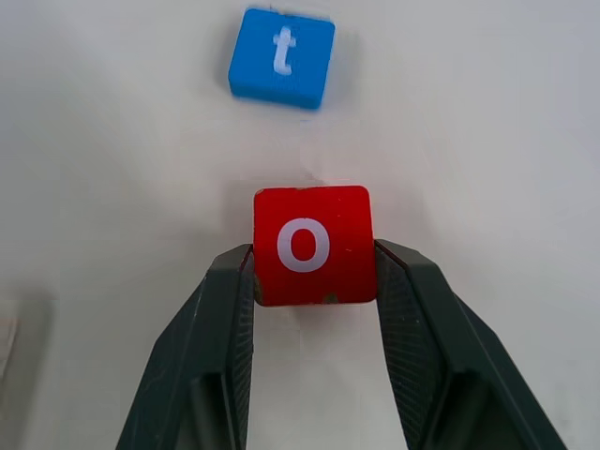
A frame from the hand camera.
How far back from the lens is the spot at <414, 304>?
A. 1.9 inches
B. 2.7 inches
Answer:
B
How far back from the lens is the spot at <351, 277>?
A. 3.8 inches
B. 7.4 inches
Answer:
A
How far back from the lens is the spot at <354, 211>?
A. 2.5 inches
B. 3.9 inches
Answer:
B
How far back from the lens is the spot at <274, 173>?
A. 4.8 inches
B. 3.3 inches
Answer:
A
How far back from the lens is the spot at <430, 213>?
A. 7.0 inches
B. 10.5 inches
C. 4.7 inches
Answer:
C
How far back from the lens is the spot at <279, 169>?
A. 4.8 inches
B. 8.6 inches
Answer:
A
